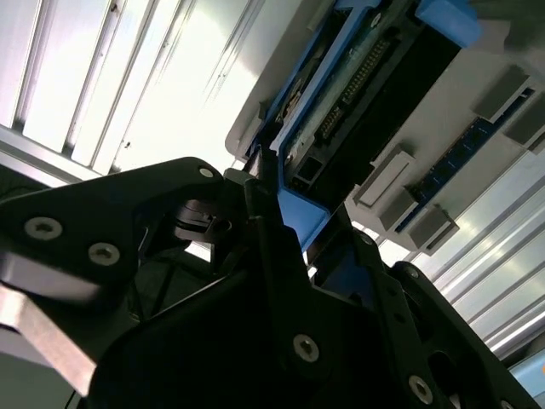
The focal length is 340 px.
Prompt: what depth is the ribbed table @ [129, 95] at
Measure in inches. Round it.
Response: 10 in

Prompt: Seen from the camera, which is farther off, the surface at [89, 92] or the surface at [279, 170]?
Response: the surface at [89, 92]

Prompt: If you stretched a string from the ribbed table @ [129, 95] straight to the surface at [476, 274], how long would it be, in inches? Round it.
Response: 14 in

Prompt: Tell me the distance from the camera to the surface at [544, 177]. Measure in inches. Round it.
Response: 11 in

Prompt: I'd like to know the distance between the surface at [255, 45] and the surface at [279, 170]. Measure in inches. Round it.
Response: 6 in

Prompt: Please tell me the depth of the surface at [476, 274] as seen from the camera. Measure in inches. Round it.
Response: 13 in

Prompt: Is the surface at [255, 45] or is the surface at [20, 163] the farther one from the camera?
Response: the surface at [20, 163]

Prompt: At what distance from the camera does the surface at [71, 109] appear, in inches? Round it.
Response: 10 in

